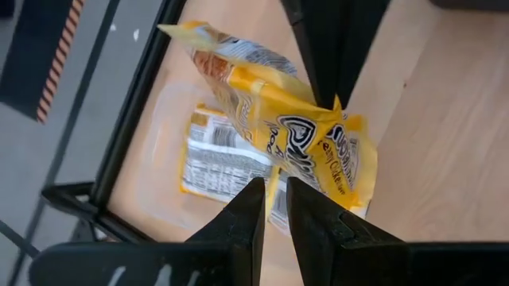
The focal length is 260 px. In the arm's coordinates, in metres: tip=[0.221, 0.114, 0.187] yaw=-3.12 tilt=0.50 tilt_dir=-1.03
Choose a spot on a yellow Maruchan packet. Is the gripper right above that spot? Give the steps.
Yellow Maruchan packet: at (313, 140)
Spot straight below the gripper: (311, 175)
Gap right in the image ≈ 0.014 m
Gap up in the image ≈ 0.022 m
Image right, in the arm's axes = (cos(yaw), sin(yaw)) = (cos(-3.12), sin(-3.12)) = (-1.000, -0.022)
Image up, in the arm's axes = (-sin(yaw), cos(yaw)) = (0.022, -1.000)
Move = gap right · image right + gap up · image up = 0.014 · (-1.000, -0.022) + 0.022 · (0.022, -1.000) = (-0.014, -0.022) m
New position = tip + move = (0.221, 0.114) + (-0.014, -0.022) = (0.207, 0.092) m
Distance to move = √((-0.014)² + (-0.022)²) = 0.026 m
Lined up (within 0.02 m)? 0.026 ≥ 0.02, so no
